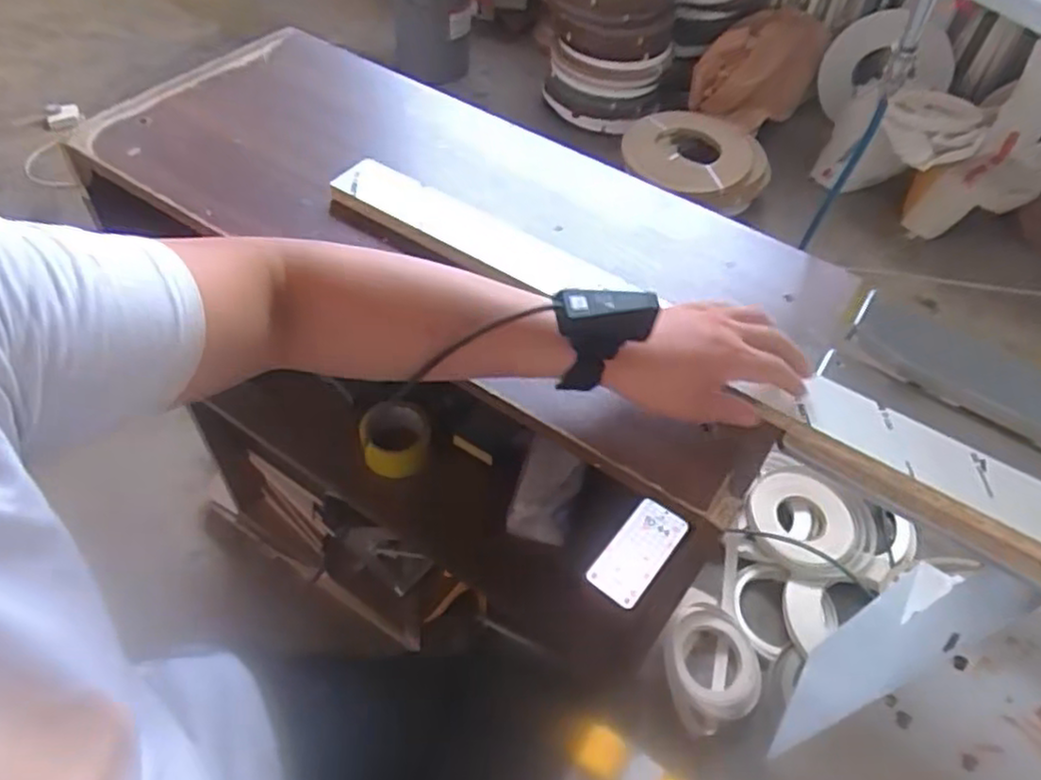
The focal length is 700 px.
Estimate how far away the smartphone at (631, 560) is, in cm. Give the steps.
Opposite edges: (667, 508), (605, 596)
True span parallel to the image plane ≈ 14.3 cm
Apparent span = √((667 - 605)² + (596 - 508)²) = 108 px
Distance from the camera = focal length · true span / apparent span = 700 · 14.3 / 108 = 92.7 cm
